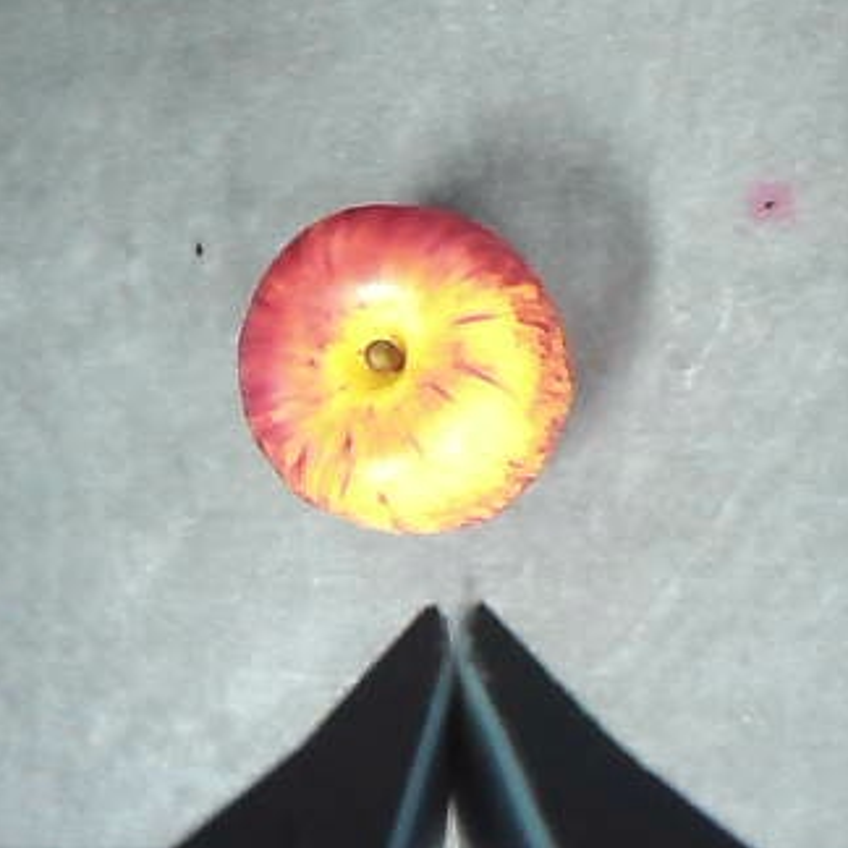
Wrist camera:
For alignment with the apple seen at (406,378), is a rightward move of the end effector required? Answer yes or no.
no

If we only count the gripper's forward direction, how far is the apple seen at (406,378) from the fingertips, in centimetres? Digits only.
12.0

